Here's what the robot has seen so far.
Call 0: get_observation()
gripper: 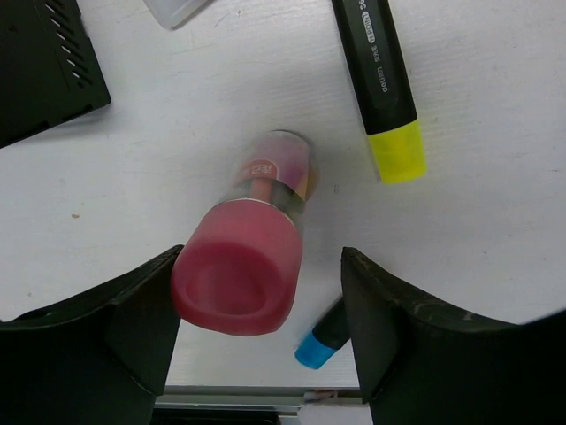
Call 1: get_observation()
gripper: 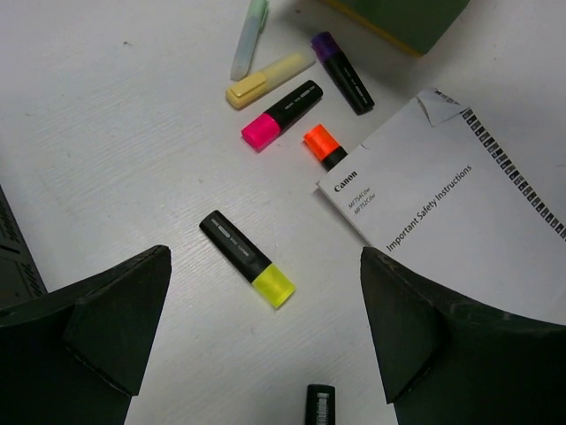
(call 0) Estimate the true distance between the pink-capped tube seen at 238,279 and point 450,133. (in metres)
~0.155 m.

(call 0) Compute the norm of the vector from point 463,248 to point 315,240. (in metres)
~0.099 m.

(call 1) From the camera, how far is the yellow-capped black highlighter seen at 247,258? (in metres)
~0.313 m.

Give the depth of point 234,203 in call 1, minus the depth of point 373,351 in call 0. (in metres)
0.243 m.

